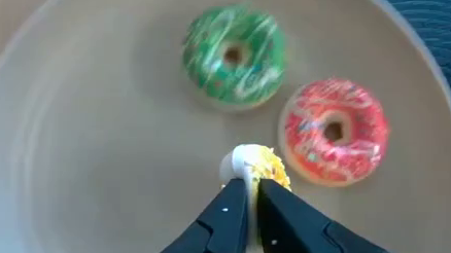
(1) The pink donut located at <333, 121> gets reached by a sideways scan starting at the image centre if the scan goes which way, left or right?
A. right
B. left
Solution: A.
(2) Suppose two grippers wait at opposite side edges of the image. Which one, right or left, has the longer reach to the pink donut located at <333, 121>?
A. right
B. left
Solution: B.
